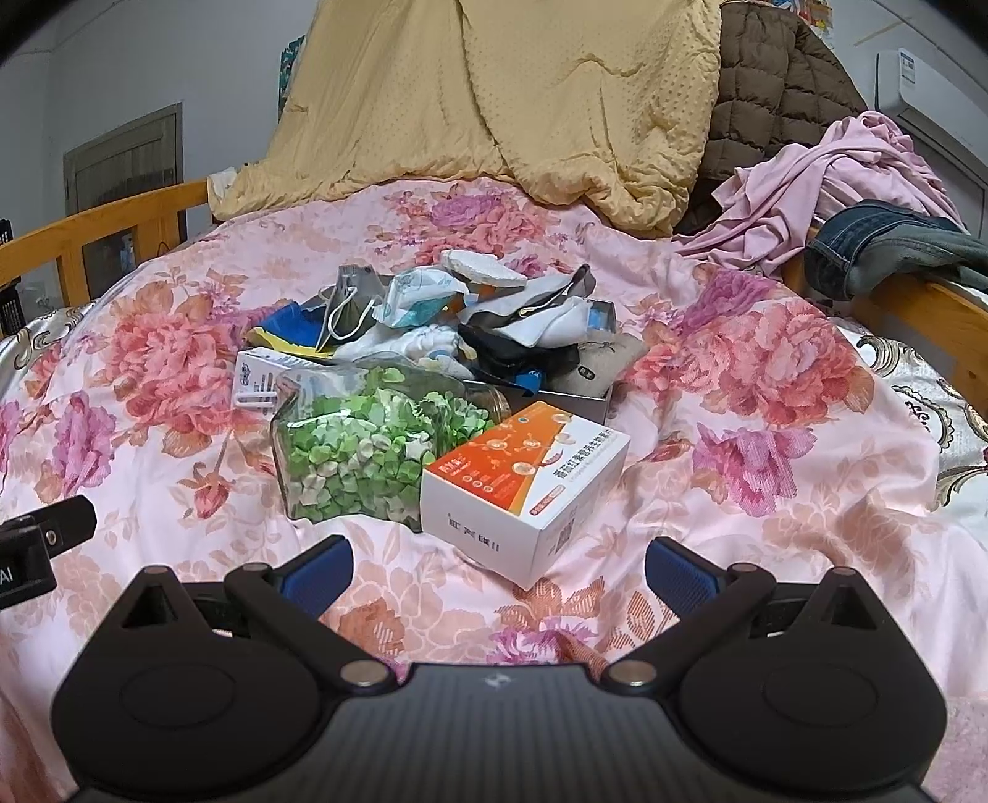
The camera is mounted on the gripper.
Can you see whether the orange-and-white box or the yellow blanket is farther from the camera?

The yellow blanket

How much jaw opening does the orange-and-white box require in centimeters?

8.3cm

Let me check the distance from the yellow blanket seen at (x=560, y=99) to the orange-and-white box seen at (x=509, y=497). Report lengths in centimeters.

106.7cm

